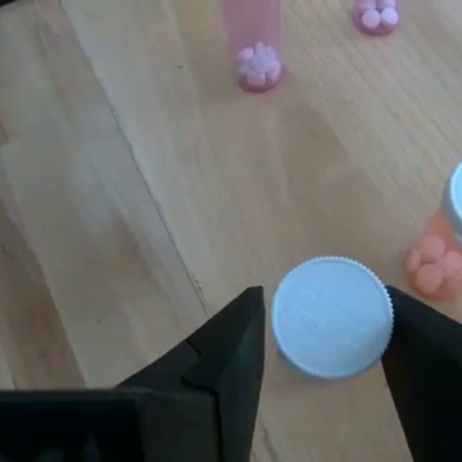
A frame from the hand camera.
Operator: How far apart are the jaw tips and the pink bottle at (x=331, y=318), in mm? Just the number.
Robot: 22
